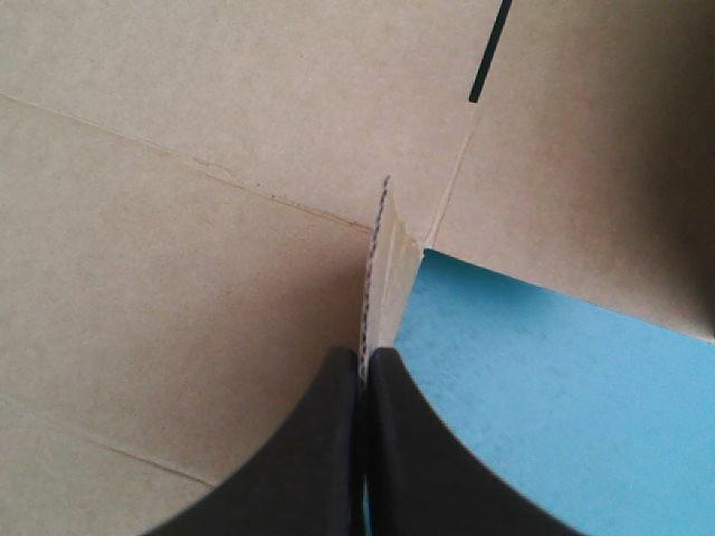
depth reading for pixel <92, 210> (centimeters) ... 22.9
distance from camera to pixel <602, 140> (centimeters) ... 26.8
pixel <287, 225> to pixel <468, 184> straight line (centimeters) ... 8.5
